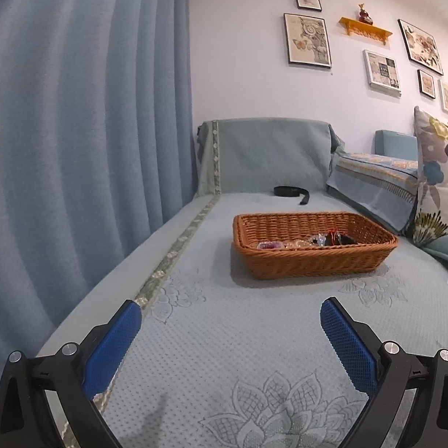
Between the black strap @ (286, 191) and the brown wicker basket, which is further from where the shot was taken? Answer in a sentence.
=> Between the brown wicker basket and the black strap @ (286, 191), the object deeper in the scene is the black strap.
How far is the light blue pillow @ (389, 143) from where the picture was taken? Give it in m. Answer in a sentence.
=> The z-distance from the camera to the light blue pillow @ (389, 143) is 1.127 metres.
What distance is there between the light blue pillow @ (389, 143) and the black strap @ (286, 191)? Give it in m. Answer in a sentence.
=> The actual distance between the light blue pillow @ (389, 143) and the black strap @ (286, 191) is close to 0.872 metres.
